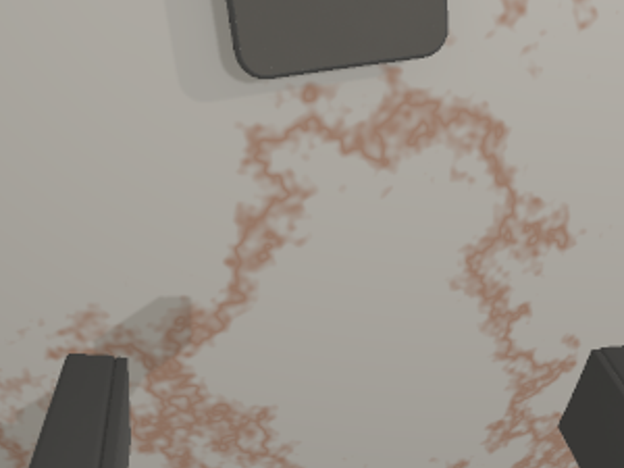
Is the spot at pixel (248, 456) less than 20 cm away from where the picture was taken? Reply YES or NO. NO
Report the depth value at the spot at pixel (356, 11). It's about 21.0 cm away.
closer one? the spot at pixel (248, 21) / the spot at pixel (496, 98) That's the spot at pixel (248, 21).
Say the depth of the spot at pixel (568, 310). Its depth is about 29.6 cm.
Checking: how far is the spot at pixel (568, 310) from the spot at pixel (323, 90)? I get 15.6 cm.
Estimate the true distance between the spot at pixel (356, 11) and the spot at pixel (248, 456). approx 20.1 cm
